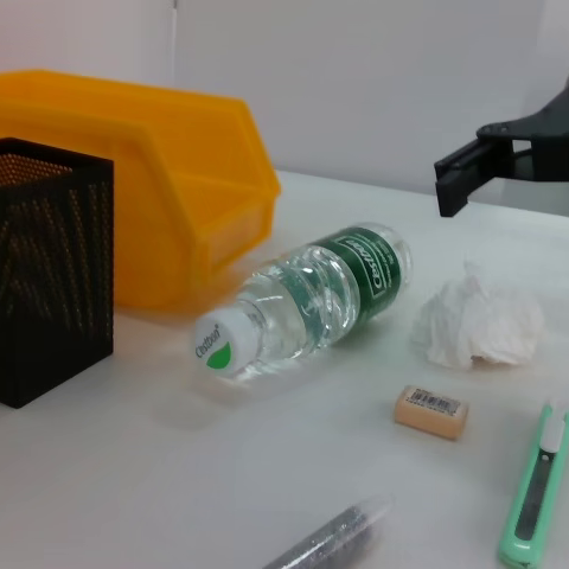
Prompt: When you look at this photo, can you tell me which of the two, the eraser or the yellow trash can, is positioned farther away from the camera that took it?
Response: Of the eraser and the yellow trash can, the camera is farther from the yellow trash can.

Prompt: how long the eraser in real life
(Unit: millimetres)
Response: The physical length of the eraser comes to roughly 33 millimeters.

